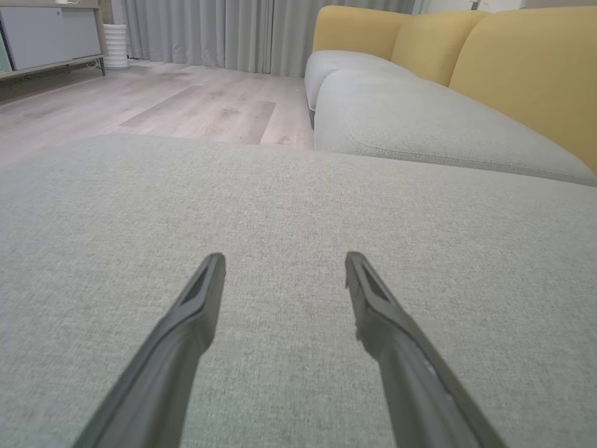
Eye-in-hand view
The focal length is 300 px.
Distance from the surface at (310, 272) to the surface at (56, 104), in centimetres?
Approximately 215.4 centimetres.

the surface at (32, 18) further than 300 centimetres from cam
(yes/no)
No.

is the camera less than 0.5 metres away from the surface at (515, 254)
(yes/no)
Yes.

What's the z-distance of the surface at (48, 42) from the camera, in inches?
Approximately 70.9 inches.

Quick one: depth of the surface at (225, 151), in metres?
Approximately 0.383 metres.

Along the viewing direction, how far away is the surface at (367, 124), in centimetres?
Approximately 67.7 centimetres.

